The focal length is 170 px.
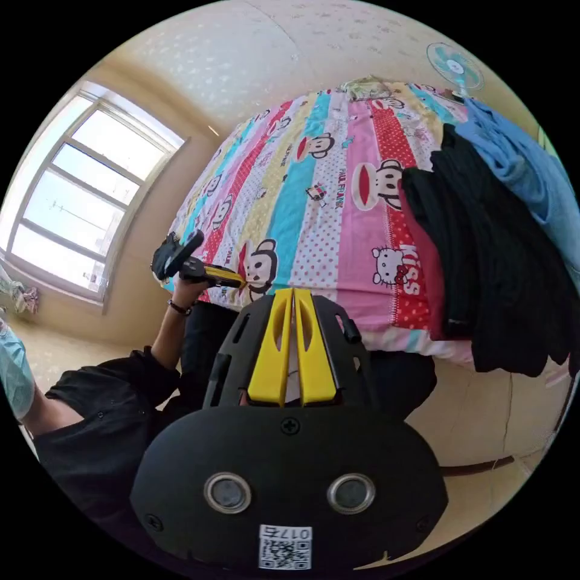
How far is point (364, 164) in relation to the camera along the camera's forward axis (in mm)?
377

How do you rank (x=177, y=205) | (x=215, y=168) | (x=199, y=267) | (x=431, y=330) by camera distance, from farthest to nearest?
1. (x=177, y=205)
2. (x=215, y=168)
3. (x=199, y=267)
4. (x=431, y=330)

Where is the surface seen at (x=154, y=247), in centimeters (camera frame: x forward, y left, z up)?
(121.0, 122.9, 44.0)

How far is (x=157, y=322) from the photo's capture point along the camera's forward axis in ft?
4.323

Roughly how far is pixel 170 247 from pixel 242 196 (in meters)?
0.535

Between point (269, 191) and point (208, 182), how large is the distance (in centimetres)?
69.2

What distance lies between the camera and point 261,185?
561 millimetres

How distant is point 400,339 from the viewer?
26.7 cm

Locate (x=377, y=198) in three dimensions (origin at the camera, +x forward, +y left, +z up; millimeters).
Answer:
(335, -218, 236)

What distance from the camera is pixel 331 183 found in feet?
1.371

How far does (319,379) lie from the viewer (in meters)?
0.063

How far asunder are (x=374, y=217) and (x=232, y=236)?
0.448m

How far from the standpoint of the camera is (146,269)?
3.887 feet

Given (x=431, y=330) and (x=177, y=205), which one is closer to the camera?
(x=431, y=330)

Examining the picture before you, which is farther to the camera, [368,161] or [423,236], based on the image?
[368,161]

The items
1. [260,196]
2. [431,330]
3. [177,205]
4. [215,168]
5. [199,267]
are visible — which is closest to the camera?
[431,330]

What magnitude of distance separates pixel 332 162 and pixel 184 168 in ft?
5.488

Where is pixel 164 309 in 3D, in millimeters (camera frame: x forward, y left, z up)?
(1359, 1205, -130)

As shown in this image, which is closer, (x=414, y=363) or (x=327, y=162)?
(x=414, y=363)

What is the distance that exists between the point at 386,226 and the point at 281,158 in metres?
0.546

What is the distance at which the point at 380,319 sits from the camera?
279 mm

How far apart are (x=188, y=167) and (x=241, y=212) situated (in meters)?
1.499

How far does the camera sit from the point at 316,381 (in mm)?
63
